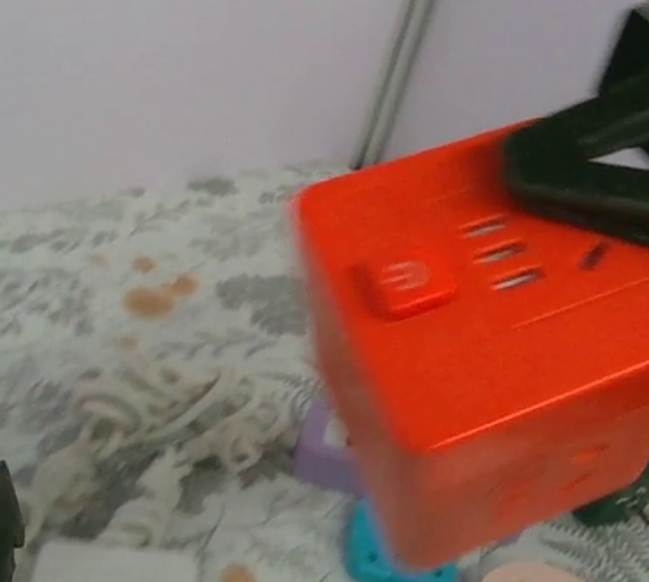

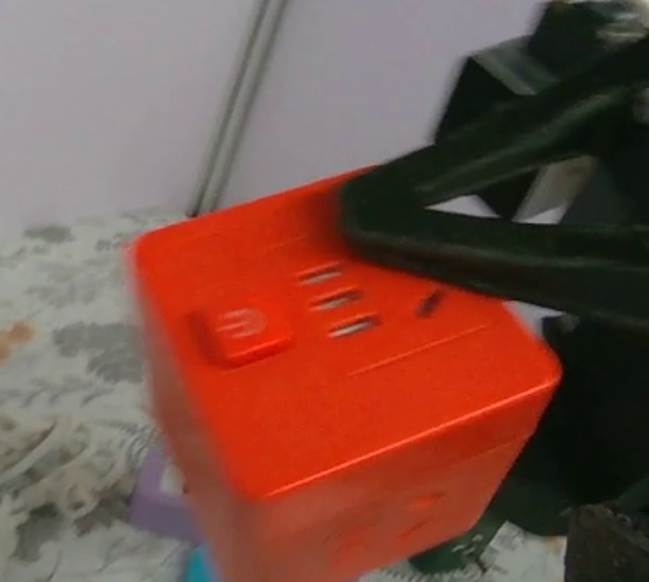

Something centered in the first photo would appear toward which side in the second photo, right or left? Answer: left
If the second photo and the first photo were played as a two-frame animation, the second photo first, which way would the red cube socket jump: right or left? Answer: right
